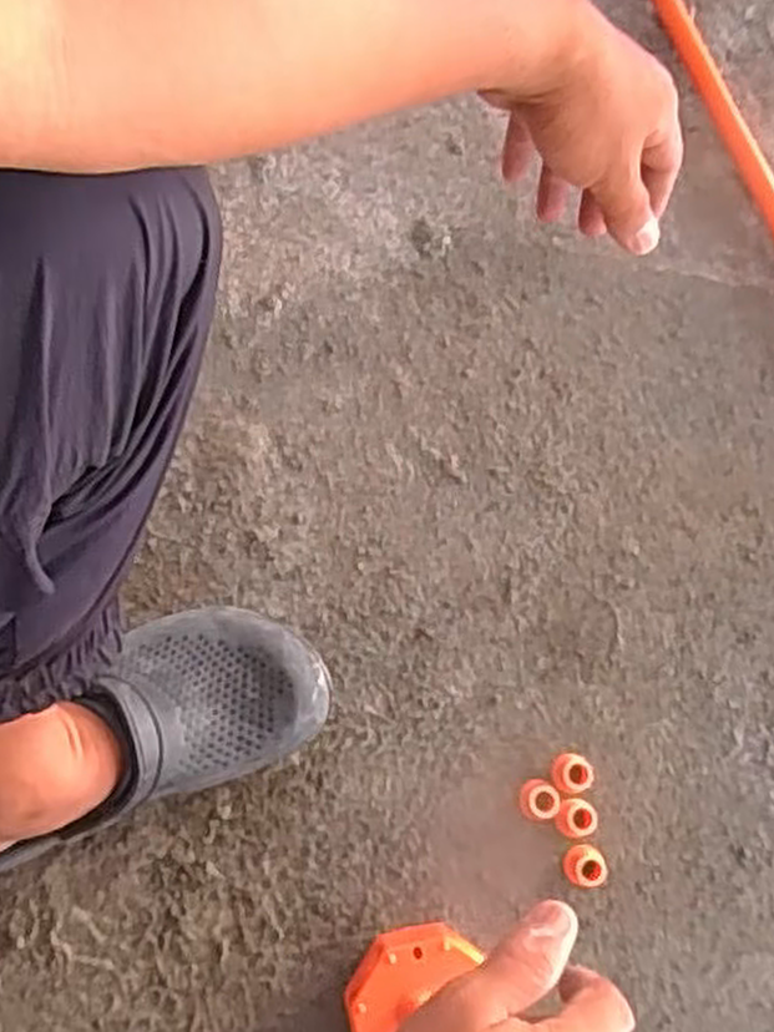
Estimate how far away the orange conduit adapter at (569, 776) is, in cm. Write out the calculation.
Endpoints: (549, 774), (594, 774)
Physical span ≈ 3.2 cm
Span in pixels = 594 - 549 = 45 px
Focal length ≈ 1000 px
Distance = focal length × physical span / span in pixels = 1000 × 3.2 / 45 = 71.1 cm
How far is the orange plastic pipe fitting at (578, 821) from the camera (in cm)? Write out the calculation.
Endpoints: (553, 820), (598, 820)
Physical span ≈ 3.1 cm
Span in pixels = 598 - 553 = 45 px
Distance = focal length × physical span / span in pixels = 1000 × 3.1 / 45 = 68.9 cm
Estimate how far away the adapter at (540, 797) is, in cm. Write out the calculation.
Endpoints: (539, 778), (539, 821)
Physical span ≈ 3.0 cm
Span in pixels = 821 - 778 = 43 px
Distance = focal length × physical span / span in pixels = 1000 × 3.0 / 43 = 69.8 cm
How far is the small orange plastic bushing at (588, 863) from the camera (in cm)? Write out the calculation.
Endpoints: (562, 866), (607, 866)
Physical span ≈ 3.1 cm
Span in pixels = 607 - 562 = 45 px
Distance = focal length × physical span / span in pixels = 1000 × 3.1 / 45 = 68.9 cm
